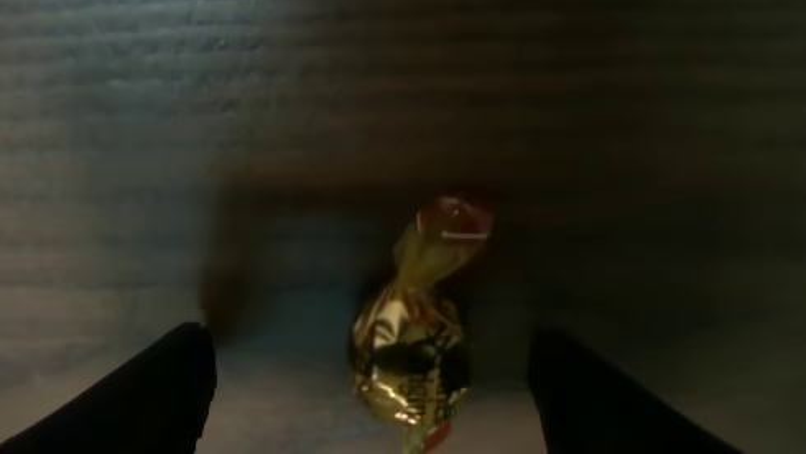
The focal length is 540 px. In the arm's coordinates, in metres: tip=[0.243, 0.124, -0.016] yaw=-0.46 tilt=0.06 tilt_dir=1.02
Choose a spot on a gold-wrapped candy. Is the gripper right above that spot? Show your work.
Gold-wrapped candy: pixel (416, 339)
Going straight down, the gripper lands at: (380, 328)
Error right in the image ≈ 0.006 m
Error up in the image ≈ 0.006 m (measured parallel to the ground, though from here the point appears below the landing spot)
Image right, in the arm's axes = (cos(yaw), sin(yaw)) = (cos(-0.46), sin(-0.46)) = (0.896, -0.444)
Image up, in the arm's axes = (-sin(yaw), cos(yaw)) = (0.444, 0.896)
Move = error right × image right + error up × image up = 0.006 × (0.896, -0.444) + 0.006 × (0.444, 0.896) = (0.008, 0.003) m
Goal = tip + move = (0.243, 0.124) + (0.008, 0.003) = (0.251, 0.127) m
Distance to move = √(0.008² + 0.003²) = 0.009 m
Lined up (within 0.02 m)? 0.009 < 0.02, so yes
